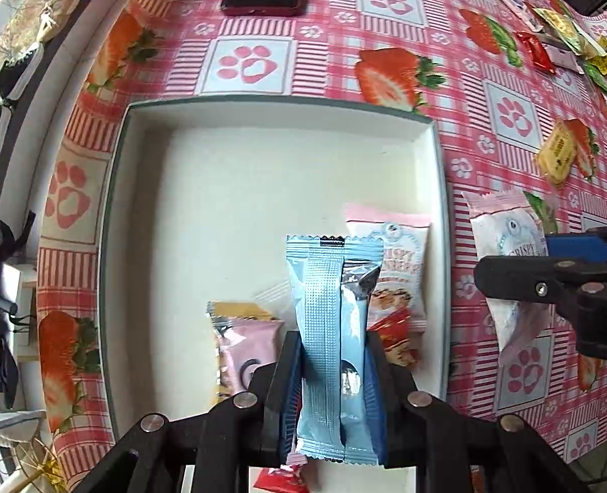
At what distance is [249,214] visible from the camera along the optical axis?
0.645 ft

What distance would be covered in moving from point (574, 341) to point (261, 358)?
0.981 feet

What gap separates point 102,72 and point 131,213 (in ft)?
0.39

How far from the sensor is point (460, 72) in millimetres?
231

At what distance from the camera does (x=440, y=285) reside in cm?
17.5

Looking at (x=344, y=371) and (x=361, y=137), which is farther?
(x=361, y=137)

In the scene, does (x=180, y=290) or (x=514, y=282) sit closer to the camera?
(x=514, y=282)

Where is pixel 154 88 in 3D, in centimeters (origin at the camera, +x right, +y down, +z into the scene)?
(-12.2, -12.8, 20.5)

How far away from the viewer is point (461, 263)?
0.677ft

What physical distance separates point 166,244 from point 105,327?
6.7 cm

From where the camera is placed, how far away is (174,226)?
7.53 inches

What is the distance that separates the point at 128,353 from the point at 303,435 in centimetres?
13.4

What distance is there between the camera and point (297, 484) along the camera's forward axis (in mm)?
155

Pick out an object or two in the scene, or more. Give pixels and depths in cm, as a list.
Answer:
- tall light-blue foil snack bar (332, 337): 10.9 cm
- pink-and-yellow packet (242, 349): 15.5 cm
- white shallow cardboard box (278, 171): 20.2 cm

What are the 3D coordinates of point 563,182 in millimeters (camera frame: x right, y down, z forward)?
(264, -72, 230)

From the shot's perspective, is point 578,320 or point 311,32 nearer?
point 578,320

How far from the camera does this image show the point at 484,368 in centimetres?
19.7

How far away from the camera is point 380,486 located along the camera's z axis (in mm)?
177
